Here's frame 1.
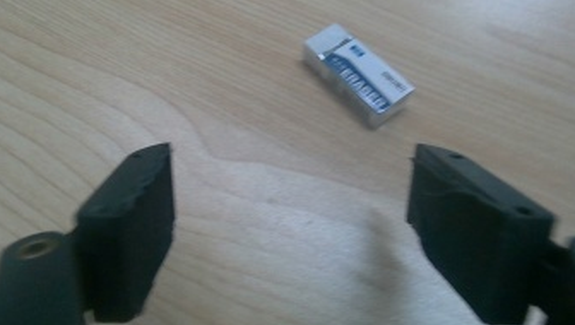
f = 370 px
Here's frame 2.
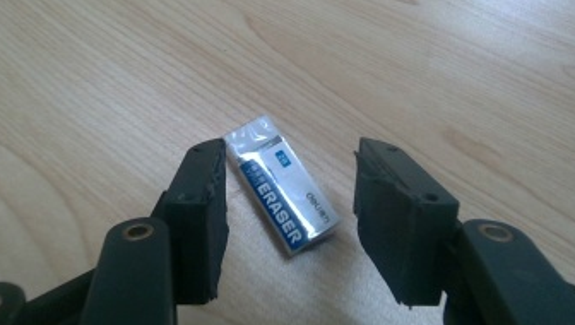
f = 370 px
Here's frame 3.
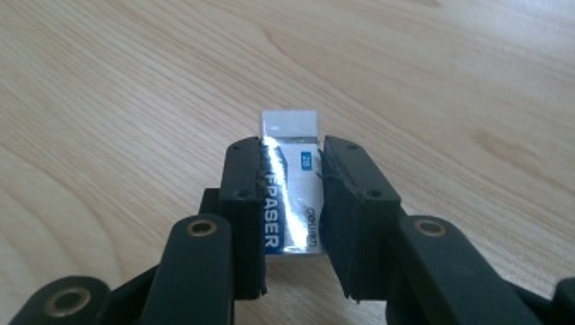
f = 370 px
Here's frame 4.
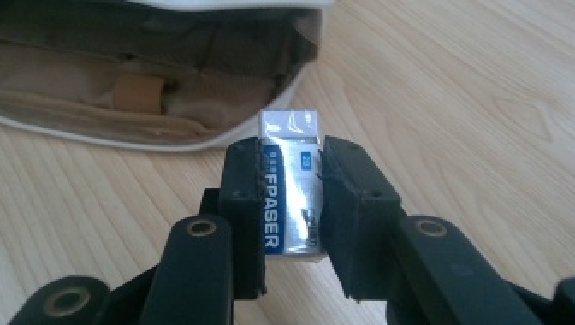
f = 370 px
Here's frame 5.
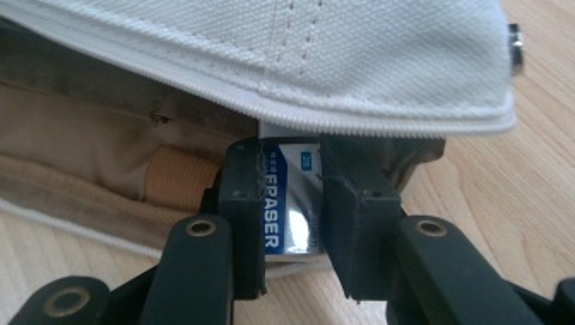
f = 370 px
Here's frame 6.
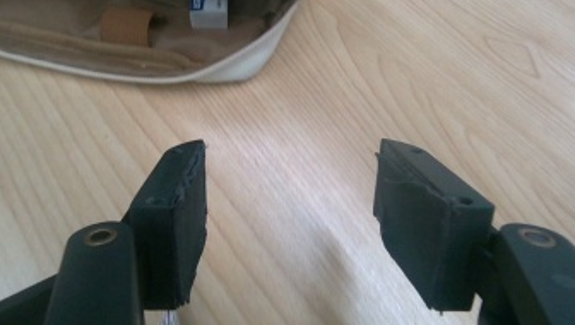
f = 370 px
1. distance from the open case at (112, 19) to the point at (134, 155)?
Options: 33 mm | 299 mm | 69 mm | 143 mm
69 mm
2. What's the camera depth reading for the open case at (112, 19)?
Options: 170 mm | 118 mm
170 mm
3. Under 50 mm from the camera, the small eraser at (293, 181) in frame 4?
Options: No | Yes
No
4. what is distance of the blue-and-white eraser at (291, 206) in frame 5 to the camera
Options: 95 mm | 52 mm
95 mm
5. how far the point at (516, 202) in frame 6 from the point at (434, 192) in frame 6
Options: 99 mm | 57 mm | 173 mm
99 mm
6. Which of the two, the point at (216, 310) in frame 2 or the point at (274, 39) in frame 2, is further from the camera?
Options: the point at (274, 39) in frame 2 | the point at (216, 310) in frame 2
the point at (274, 39) in frame 2
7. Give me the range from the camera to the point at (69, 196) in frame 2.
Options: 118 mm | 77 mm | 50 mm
118 mm
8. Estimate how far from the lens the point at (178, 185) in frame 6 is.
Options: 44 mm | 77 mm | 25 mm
77 mm
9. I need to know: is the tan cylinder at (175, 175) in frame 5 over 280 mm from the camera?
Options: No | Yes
No
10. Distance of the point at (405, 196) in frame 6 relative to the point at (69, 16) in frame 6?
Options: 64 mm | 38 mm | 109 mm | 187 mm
187 mm
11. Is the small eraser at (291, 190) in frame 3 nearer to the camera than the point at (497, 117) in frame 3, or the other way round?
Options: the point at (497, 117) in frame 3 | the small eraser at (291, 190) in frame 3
the small eraser at (291, 190) in frame 3
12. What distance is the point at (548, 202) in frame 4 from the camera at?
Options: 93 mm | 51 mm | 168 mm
168 mm
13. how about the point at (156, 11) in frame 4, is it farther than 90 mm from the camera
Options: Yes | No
Yes
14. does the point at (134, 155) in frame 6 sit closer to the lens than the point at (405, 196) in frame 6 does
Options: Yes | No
No
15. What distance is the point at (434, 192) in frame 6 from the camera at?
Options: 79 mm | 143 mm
79 mm
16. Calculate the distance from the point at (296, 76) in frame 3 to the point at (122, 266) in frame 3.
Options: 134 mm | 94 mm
94 mm
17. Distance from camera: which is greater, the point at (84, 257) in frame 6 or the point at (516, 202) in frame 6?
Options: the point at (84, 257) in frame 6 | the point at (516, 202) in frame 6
the point at (516, 202) in frame 6
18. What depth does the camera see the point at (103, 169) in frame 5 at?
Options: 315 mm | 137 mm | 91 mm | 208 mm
137 mm
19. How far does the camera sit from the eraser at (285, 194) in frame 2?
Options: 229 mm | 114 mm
114 mm
